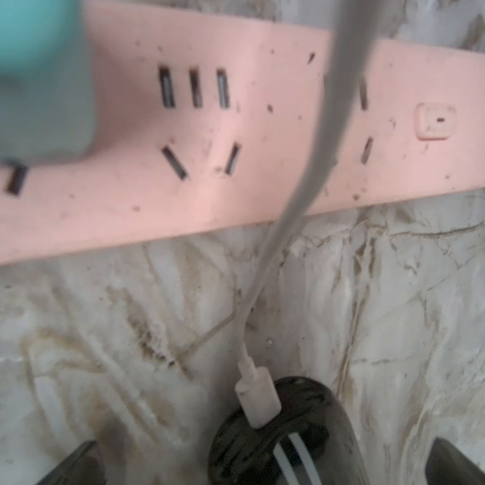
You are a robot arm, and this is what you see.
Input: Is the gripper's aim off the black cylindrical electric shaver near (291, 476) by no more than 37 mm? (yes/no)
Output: Yes
